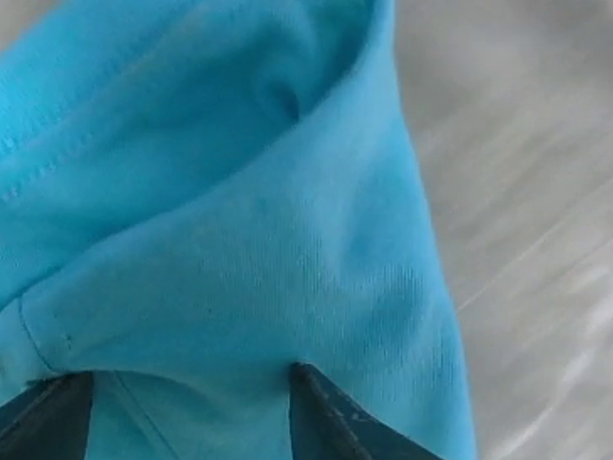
Lining my fingers up with the teal cloth seen at <169, 201> takes a sideways move of 3 millimeters to the left.
Depth-wise, along the approach, the teal cloth seen at <169, 201> lies in front of the fingers by 19 millimeters.
